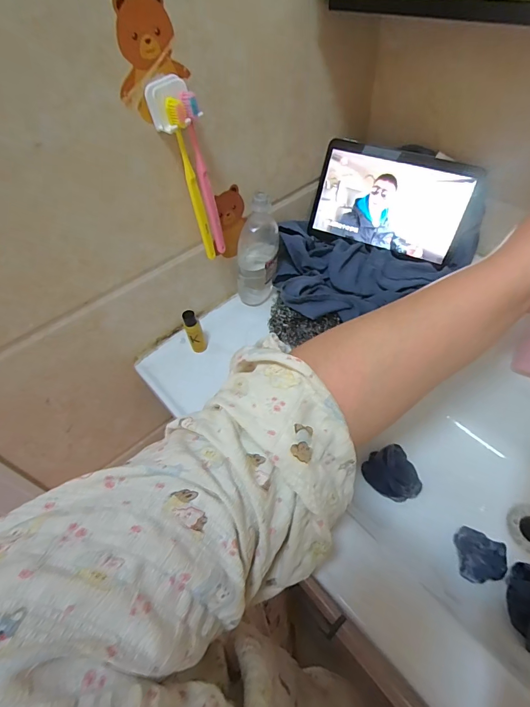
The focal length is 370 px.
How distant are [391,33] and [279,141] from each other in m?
0.204

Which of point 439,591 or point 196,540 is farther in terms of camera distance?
point 439,591

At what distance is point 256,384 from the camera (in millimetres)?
288

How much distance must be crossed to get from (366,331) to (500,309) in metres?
0.109

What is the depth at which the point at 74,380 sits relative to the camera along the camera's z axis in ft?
1.641

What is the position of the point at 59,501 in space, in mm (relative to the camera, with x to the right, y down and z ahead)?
(-116, 84, 209)

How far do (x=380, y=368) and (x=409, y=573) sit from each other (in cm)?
33.6

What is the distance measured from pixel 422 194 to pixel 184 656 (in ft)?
1.896

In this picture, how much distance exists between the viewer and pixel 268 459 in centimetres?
26.0

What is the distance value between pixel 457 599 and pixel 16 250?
0.618 metres

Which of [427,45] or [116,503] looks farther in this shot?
[427,45]

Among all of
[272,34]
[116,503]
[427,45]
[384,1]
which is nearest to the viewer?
[116,503]

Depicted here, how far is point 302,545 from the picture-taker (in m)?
0.280

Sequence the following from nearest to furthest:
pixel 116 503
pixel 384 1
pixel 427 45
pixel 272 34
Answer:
pixel 116 503, pixel 384 1, pixel 272 34, pixel 427 45

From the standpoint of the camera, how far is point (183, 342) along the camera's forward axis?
55.9cm

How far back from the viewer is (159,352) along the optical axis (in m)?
0.540

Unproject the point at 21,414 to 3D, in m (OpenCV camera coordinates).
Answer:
(-0.301, 0.076, 0.460)

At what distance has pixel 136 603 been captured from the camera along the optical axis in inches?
6.74

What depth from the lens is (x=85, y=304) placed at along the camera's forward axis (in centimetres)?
44.6

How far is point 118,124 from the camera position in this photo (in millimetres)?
365

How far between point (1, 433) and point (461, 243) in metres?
0.679

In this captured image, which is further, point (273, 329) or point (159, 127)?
point (273, 329)

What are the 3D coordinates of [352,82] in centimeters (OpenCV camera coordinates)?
(12.6, -39.2, 53.8)
